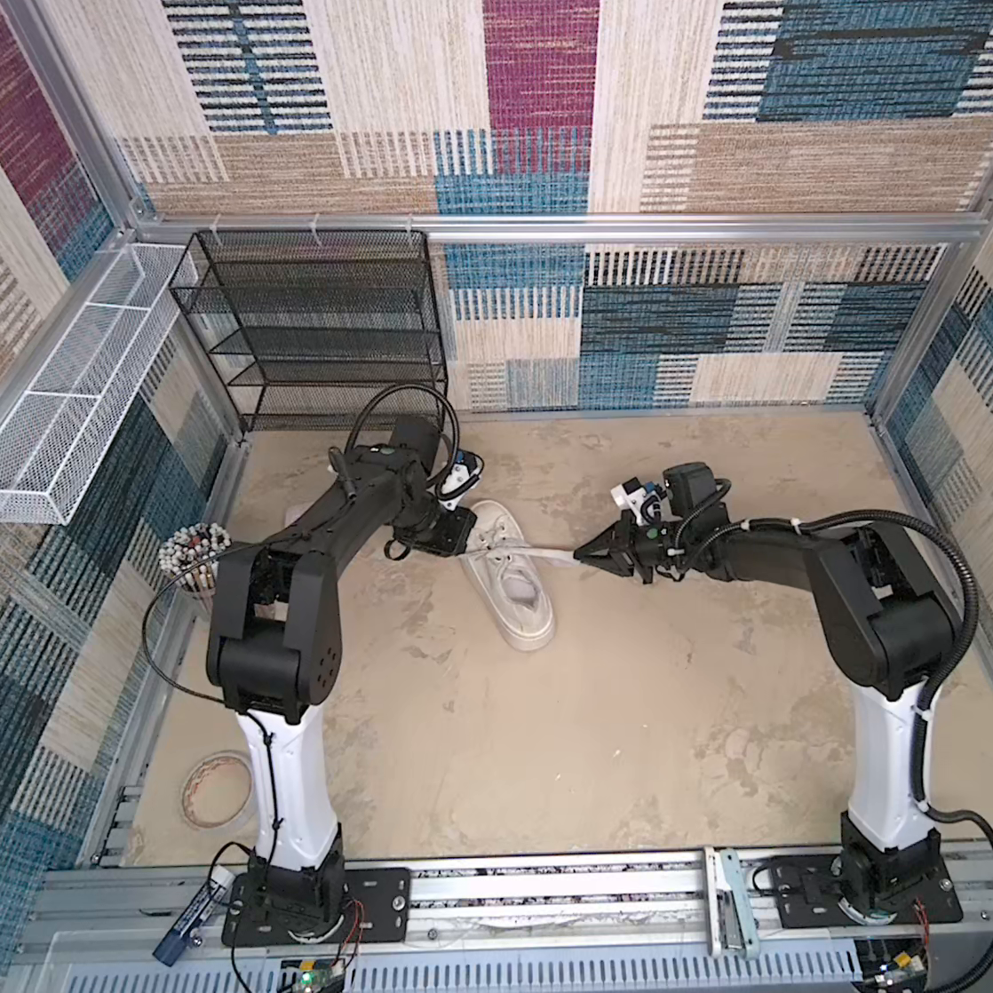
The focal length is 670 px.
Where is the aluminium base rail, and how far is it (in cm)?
(673, 924), 74.0 cm
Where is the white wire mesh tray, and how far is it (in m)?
(64, 424), 0.750 m
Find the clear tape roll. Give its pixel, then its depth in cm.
(218, 783), 83.1 cm
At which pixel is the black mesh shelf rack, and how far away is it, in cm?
(306, 331), 111.9 cm
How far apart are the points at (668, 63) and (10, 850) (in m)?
1.16
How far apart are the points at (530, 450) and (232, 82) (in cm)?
66.4
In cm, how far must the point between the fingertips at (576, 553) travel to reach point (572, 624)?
10.2
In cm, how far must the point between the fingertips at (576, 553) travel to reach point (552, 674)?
17.1
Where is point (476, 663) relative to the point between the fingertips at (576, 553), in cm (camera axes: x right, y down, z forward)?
-14.2, 14.9, -3.1
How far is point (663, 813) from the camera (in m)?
0.81
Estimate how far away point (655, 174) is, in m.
0.93
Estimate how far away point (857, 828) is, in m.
0.67
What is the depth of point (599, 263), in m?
1.04
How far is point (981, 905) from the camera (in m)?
0.75
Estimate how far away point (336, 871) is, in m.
0.67
